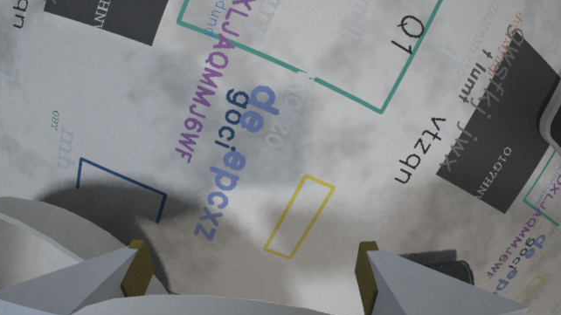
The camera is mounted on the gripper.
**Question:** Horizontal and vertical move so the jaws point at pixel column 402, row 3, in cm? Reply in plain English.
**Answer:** Adjust 5.7cm to the right and 7.9cm up.

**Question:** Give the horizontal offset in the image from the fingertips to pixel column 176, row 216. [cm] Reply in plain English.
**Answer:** Estimate: 4.2cm to the left.

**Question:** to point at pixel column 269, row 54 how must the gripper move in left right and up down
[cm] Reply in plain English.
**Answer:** That's 0.5cm to the right and 5.6cm up.

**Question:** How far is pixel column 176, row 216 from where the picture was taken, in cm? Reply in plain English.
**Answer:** Looks like 15.5cm.

